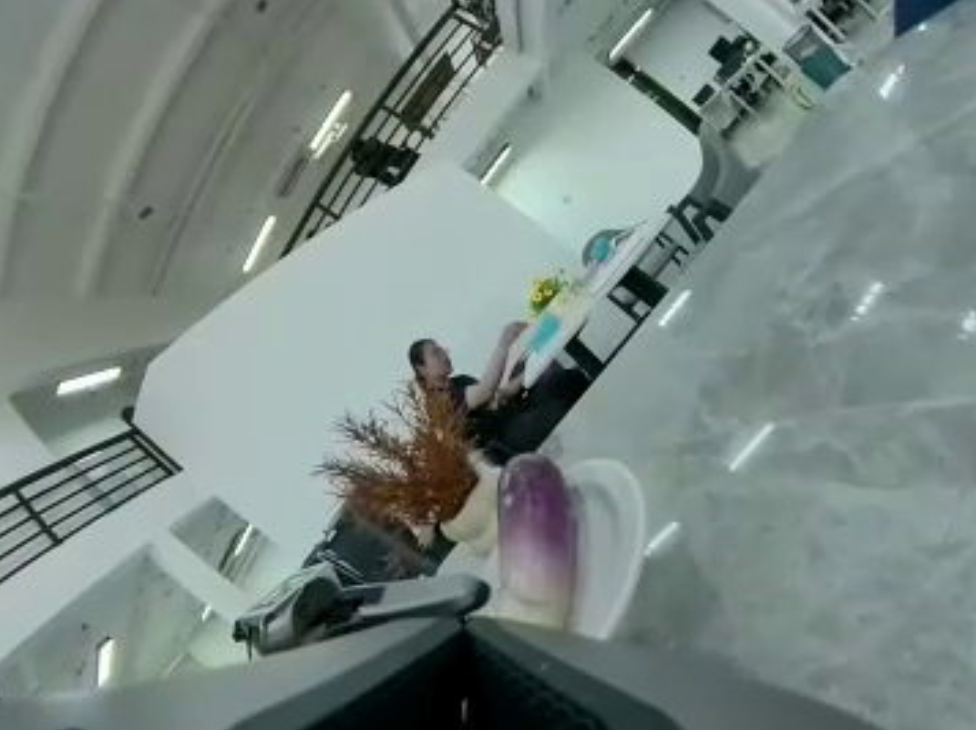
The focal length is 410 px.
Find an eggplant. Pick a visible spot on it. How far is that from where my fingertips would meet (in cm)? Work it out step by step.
Where the fingertips would meet: pixel (444, 620), depth ≈ 10.7 cm
Eggplant: pixel (539, 523), depth ≈ 21.7 cm
Ahead = object depth - fingertip depth = 21.7 - 10.7 = 11.0 cm
Right of the fingertips ≈ 4.5 cm
Down from the fingertips ≈ 0.0 cm
Total distance = √(ahead² + right² + down²) = √(11.0² + 4.5² + 0.0²) = 11.9 cm
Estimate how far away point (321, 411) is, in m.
3.529
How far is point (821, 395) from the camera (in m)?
0.209
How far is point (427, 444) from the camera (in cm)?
49.8
